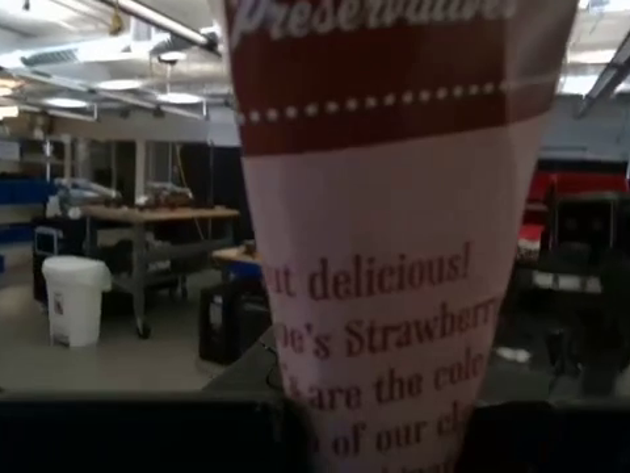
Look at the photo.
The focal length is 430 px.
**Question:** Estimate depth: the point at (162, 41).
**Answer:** 401 centimetres

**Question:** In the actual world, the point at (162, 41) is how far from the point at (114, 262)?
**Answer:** 212 centimetres

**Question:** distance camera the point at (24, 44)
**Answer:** 409 centimetres

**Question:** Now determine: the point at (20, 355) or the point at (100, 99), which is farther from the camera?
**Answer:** the point at (100, 99)

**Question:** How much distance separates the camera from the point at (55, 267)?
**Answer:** 303 centimetres

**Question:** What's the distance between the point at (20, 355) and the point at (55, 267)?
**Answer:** 66 centimetres

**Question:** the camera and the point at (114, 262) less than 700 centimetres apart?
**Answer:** yes

